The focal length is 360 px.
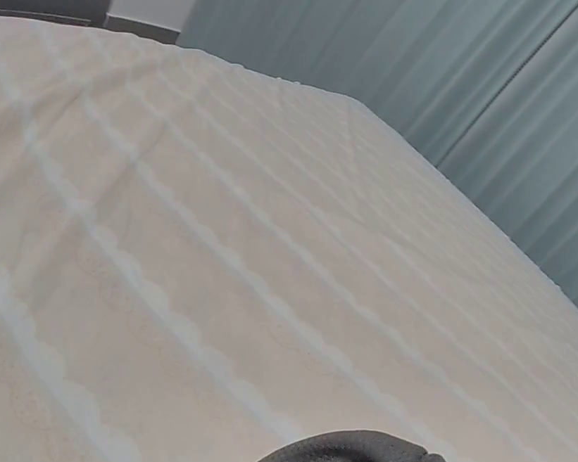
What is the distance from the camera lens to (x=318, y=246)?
0.372 meters

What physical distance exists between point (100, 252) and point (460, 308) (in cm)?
40.0

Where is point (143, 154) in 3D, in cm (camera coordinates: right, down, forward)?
(-13.6, -7.1, 34.3)

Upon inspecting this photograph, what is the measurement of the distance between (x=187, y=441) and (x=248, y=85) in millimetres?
641

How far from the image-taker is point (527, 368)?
0.396m

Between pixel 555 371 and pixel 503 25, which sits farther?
pixel 503 25

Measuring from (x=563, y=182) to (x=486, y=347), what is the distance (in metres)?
1.086

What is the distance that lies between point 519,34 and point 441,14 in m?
0.312

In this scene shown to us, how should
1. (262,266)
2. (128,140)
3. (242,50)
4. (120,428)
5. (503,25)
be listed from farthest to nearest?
(242,50) > (503,25) > (128,140) > (262,266) > (120,428)

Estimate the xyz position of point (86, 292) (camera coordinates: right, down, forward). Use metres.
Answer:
(-0.121, 0.032, 0.211)

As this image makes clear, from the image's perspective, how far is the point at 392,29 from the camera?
4.491ft

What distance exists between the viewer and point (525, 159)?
3.811 feet

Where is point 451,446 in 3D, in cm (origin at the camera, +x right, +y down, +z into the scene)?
(12.1, 17.1, 23.5)

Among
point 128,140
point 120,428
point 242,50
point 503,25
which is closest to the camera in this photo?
point 120,428

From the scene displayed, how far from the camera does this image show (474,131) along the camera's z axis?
1.255 meters

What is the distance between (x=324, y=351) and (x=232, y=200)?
0.568ft

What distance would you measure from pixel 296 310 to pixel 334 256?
104 millimetres

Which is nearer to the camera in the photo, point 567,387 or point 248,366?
point 248,366

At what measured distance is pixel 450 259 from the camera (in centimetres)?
54.3

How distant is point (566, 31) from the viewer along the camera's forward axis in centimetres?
99.4

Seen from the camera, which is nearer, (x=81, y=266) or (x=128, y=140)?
(x=81, y=266)

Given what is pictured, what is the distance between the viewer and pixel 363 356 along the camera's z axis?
0.277 meters

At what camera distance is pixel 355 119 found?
3.176 feet
